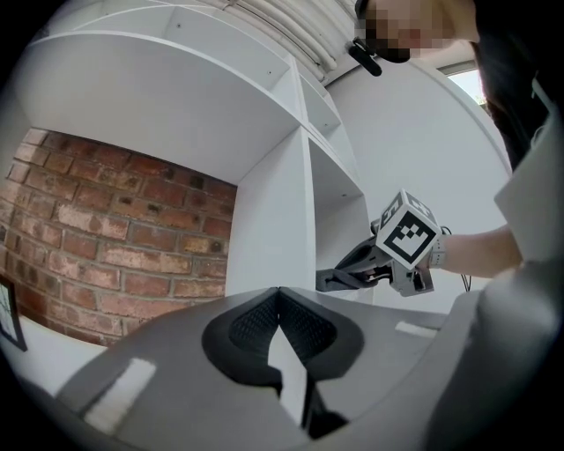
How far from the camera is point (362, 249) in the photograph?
236 mm

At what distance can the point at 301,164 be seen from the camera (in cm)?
16.1

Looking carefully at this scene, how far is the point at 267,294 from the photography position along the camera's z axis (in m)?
0.09

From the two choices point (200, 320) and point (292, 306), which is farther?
point (292, 306)

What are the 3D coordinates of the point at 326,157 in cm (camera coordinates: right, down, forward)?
(8.4, -12.3, 22.1)

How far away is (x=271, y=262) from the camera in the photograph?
6.58 inches

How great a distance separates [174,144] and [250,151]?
0.15 meters

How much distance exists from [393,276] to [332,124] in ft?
1.88

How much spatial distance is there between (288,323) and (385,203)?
0.73m

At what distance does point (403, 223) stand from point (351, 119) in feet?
3.54

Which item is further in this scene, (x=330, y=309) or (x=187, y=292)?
(x=187, y=292)

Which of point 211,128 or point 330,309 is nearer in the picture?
point 330,309

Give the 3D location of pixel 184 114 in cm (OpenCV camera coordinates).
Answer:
(-14.8, -16.9, 14.3)

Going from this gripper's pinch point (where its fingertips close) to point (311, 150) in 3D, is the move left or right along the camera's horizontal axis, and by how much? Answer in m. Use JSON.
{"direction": "right", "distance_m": 0.045}

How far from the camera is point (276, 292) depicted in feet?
0.33

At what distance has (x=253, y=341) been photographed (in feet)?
0.23

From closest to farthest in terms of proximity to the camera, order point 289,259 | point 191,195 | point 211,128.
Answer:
point 289,259 → point 211,128 → point 191,195

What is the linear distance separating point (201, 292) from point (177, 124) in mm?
379

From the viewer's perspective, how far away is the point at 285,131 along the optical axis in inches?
7.48

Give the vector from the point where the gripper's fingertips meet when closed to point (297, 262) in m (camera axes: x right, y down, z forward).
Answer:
(0.009, -0.013, 0.025)

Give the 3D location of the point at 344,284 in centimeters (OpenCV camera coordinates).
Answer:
(11.1, 10.6, 20.8)

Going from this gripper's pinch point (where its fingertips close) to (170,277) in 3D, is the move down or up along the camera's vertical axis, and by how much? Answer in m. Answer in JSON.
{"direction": "down", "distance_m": 0.075}

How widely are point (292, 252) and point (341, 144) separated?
0.48 meters

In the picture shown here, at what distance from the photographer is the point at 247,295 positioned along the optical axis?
0.292ft

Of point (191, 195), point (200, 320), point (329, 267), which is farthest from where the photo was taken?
point (329, 267)

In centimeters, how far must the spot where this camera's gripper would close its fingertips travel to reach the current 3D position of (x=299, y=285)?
2.2

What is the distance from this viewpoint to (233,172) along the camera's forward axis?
0.30m
